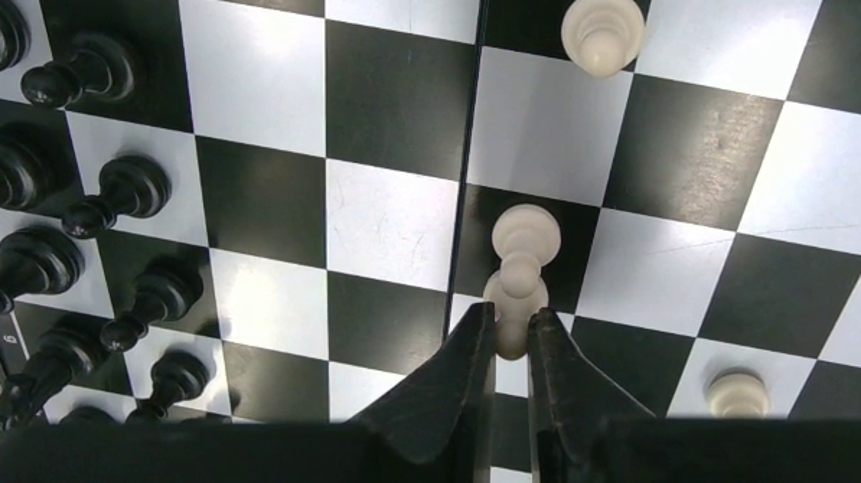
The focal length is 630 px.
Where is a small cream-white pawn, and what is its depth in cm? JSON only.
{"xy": [527, 240], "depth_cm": 14.2}
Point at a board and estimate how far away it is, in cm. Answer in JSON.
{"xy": [828, 228], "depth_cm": 14.0}
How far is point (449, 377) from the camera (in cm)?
9.5
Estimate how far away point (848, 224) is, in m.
0.139
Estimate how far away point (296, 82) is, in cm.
13.6
